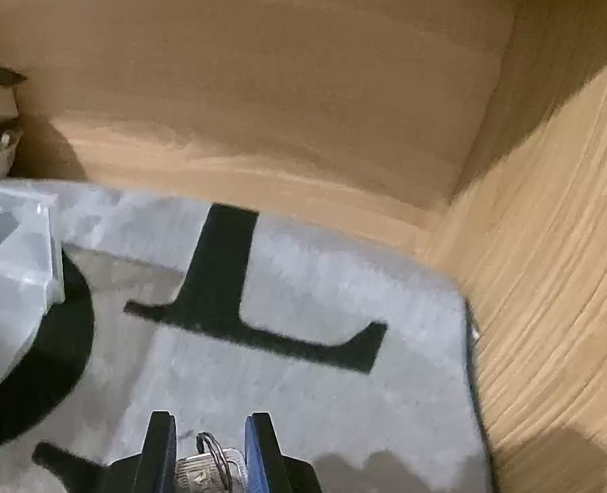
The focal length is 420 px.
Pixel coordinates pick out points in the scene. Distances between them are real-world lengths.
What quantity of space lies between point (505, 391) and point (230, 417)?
176 mm

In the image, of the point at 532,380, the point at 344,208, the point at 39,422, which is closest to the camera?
the point at 39,422

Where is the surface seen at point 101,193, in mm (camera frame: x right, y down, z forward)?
(-172, -52, 336)

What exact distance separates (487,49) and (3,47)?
0.443m

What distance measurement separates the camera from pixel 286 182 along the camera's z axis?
0.397 m

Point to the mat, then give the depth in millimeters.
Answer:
(286, 350), 258 millimeters

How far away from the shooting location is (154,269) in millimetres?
283

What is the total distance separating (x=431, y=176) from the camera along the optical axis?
38.8 cm

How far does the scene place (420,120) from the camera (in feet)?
1.186

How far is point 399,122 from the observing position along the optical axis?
1.195 feet

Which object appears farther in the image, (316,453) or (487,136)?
(487,136)

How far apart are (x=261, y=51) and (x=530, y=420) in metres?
0.333

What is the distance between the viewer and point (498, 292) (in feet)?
0.930

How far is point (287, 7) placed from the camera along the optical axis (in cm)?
31.2

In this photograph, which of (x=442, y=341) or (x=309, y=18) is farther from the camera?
(x=309, y=18)

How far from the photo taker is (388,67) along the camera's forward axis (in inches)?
13.31

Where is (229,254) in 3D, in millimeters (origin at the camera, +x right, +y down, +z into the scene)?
(-56, 5, 317)

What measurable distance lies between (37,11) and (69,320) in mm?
297
